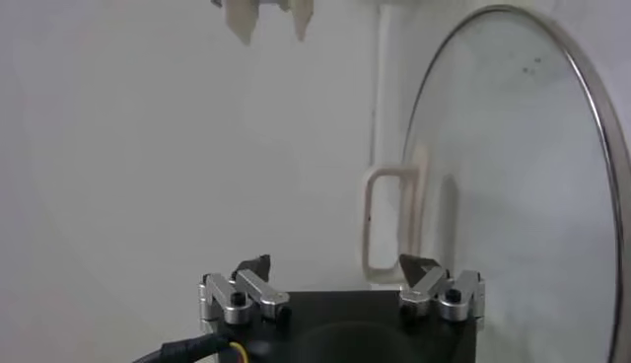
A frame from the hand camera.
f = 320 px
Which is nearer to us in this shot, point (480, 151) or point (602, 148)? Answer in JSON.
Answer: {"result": "point (602, 148)"}
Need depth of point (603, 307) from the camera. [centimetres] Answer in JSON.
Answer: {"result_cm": 11.7}
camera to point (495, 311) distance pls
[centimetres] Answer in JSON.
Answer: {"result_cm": 19.0}
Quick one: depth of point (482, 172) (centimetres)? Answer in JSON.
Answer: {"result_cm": 20.9}
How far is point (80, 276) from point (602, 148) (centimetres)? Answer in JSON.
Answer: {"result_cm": 83.3}
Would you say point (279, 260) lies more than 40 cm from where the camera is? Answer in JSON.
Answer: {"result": true}
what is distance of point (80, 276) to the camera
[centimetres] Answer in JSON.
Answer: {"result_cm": 66.2}
